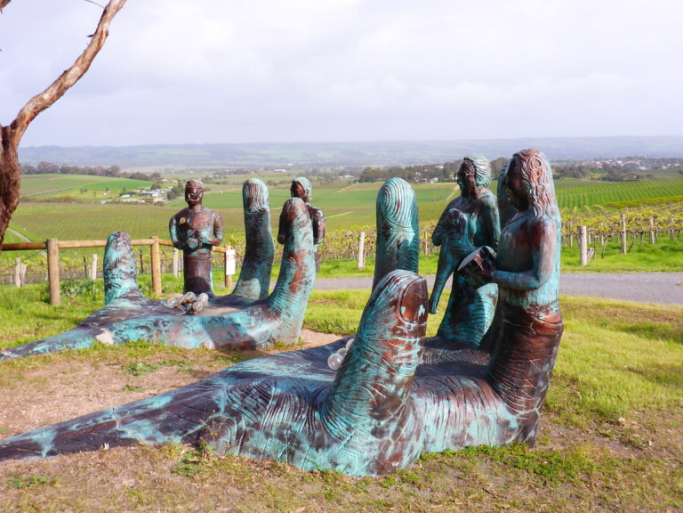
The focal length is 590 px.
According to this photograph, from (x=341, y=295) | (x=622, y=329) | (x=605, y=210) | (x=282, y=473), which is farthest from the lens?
(x=605, y=210)

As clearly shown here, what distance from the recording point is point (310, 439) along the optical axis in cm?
354

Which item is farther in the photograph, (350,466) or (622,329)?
(622,329)

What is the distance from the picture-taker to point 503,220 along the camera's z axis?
192 inches

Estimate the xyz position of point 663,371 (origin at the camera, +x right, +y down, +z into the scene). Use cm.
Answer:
(319, 114, 584)

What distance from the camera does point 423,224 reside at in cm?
3306

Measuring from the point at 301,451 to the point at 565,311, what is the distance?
679cm

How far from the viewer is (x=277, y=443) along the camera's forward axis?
3.59 meters

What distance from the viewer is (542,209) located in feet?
12.1

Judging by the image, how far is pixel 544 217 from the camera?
11.9ft

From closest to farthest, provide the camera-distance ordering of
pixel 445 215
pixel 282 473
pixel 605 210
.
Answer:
pixel 282 473 → pixel 445 215 → pixel 605 210

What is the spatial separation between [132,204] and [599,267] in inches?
2229

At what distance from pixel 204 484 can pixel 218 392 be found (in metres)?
0.61

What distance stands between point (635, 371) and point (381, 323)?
3743 millimetres

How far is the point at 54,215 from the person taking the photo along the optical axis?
54.6 meters

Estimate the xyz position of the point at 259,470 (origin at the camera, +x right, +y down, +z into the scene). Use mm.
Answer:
(-486, 1264, 3488)

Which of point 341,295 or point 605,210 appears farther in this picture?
point 605,210

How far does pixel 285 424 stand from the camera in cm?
358

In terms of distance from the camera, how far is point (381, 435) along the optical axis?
3.51 meters

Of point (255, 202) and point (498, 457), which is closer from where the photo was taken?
point (498, 457)

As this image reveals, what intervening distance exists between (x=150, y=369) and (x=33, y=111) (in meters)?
6.26

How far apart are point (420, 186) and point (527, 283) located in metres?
73.3

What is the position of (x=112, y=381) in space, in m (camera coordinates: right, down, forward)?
(-2.11, 1.15, 5.45)
